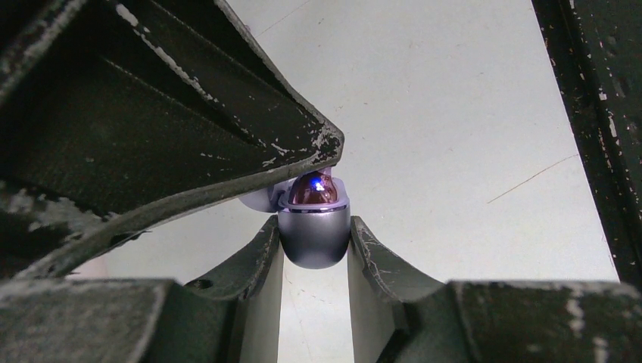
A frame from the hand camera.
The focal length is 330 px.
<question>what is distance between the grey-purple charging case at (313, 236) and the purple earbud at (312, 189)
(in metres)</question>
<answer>Around 0.017 metres, point to point.</answer>
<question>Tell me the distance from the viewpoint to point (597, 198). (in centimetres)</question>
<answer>25.3 centimetres or so.</answer>
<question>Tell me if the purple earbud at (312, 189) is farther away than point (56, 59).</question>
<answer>yep</answer>
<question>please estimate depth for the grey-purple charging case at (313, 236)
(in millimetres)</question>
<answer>Around 115 millimetres.</answer>
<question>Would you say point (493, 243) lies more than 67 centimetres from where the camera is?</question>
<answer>nope</answer>
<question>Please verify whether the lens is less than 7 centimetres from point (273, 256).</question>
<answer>nope</answer>
